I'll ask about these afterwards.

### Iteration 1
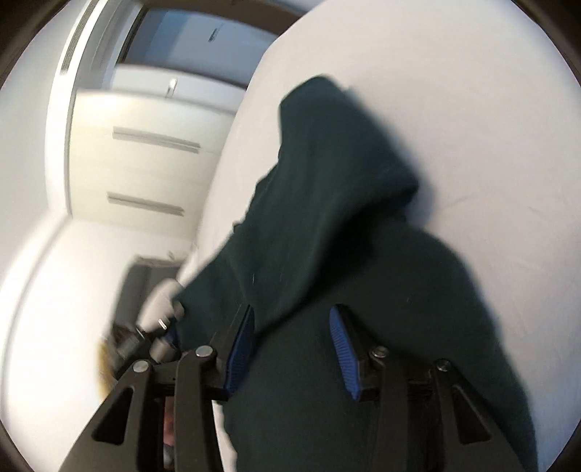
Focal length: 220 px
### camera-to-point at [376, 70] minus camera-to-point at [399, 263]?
~2.1 cm

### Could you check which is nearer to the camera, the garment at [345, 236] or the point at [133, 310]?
the garment at [345, 236]

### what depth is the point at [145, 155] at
~171.5 cm

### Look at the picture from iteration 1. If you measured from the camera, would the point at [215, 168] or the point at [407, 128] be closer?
the point at [407, 128]


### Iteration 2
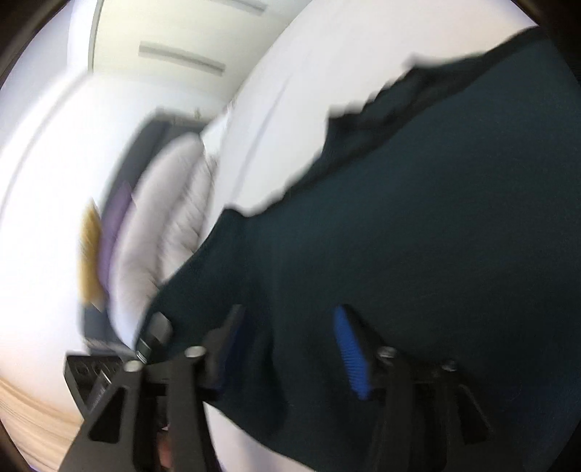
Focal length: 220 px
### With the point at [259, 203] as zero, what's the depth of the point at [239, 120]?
~40.3 cm

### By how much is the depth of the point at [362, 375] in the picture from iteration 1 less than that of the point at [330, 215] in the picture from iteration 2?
9.6 cm

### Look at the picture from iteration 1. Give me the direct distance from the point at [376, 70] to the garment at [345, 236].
~12.9 cm

